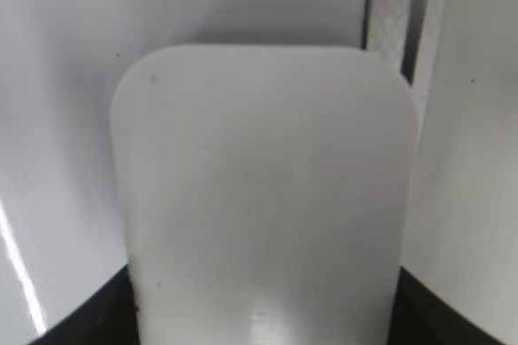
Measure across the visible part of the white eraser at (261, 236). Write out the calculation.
Actual size ≈ 6.2 cm
Edge pixels: (126, 236), (401, 236)
Size in the image = 401 − 126 = 275 px
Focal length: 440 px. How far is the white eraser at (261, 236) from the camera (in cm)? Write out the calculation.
Distance from the camera = focal length × actual size ÷ size in the image = 440 × 6.2 ÷ 275 = 9.9 cm
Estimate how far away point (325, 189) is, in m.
0.094
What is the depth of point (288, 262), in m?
0.101
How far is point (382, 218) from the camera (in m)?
0.097
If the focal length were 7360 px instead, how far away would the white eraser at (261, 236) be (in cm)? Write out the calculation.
Distance from the camera = focal length × actual size ÷ size in the image = 7360 × 6.2 ÷ 275 = 165.9 cm
